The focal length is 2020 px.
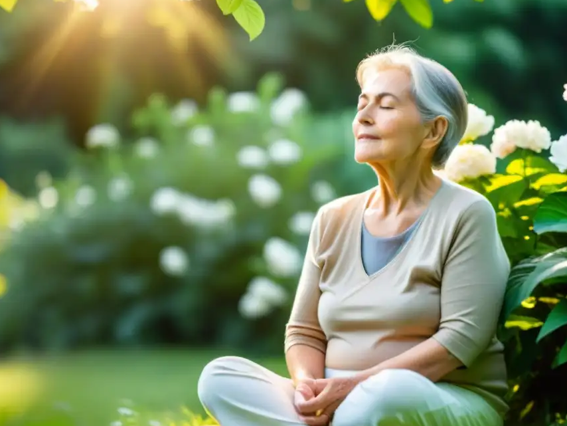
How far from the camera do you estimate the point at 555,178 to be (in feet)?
21.2

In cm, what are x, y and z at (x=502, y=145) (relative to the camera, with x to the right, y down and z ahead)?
(71, -22, 657)

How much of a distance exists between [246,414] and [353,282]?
0.49 metres

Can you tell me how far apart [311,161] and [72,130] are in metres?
10.9

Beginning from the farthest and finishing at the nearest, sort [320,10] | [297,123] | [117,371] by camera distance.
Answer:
1. [320,10]
2. [297,123]
3. [117,371]

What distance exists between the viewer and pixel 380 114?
5646 millimetres

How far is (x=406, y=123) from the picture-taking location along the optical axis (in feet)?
18.4

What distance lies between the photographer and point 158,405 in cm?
900

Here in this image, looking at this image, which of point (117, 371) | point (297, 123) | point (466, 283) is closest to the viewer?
point (466, 283)

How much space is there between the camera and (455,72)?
20.3 m

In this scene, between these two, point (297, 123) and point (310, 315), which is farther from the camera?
point (297, 123)

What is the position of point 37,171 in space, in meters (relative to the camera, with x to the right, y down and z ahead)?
(-2.63, -0.44, 21.60)

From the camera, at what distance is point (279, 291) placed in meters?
11.2

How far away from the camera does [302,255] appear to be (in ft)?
38.2

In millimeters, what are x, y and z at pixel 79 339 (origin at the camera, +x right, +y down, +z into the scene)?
(-1240, 770, 12282)

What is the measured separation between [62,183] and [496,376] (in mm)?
7881

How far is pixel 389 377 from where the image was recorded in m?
5.04

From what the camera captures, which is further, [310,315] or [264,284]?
[264,284]

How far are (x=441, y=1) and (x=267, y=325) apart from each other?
1035cm

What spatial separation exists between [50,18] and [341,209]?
1671 centimetres

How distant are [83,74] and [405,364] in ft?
57.0

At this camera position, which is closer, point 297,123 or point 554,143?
point 554,143

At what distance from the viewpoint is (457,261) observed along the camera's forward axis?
539 cm
